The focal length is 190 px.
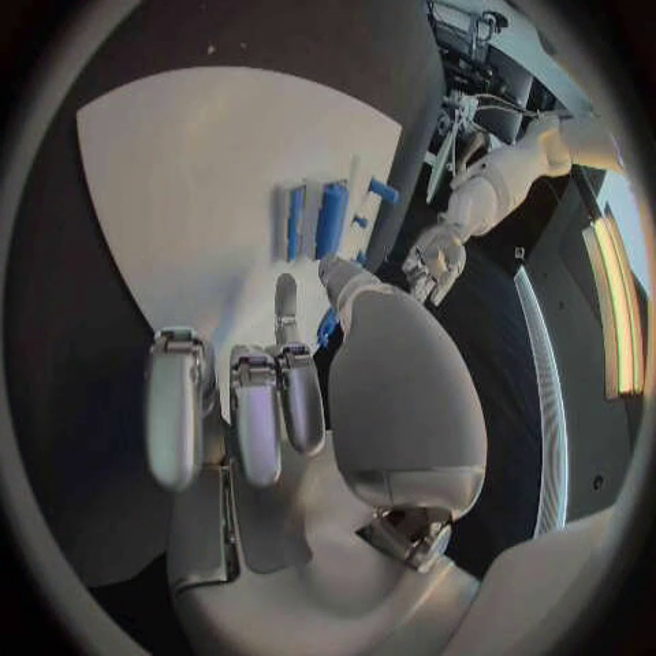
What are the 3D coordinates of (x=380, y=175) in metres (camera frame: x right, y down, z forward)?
(0.098, -0.207, 0.265)

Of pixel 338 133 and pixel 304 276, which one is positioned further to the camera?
pixel 304 276

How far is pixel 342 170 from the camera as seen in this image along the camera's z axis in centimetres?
17.8

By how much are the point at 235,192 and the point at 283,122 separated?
5.3 cm

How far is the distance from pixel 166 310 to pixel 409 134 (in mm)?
469

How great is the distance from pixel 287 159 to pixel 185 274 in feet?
0.327

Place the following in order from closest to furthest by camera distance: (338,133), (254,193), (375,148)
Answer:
(254,193), (338,133), (375,148)

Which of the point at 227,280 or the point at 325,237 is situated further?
the point at 325,237

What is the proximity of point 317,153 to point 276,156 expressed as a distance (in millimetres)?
49

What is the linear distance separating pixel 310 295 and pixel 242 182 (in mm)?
182

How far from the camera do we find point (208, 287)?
0.116m

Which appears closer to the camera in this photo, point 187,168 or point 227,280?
point 187,168

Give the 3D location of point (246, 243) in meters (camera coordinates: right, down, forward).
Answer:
(-0.059, -0.051, 0.128)

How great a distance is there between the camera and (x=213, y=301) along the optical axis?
0.126 m

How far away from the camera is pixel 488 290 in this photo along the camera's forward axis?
1419mm

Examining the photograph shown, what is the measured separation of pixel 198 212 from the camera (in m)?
0.085

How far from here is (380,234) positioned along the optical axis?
1.558 ft

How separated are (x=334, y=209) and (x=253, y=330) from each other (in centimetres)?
12.7

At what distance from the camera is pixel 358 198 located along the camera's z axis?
237 millimetres

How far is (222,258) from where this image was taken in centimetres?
11.6

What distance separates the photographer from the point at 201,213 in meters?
0.087

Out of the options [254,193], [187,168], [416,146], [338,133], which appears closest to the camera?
[187,168]

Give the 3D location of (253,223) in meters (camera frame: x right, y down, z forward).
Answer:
(-0.052, -0.062, 0.124)
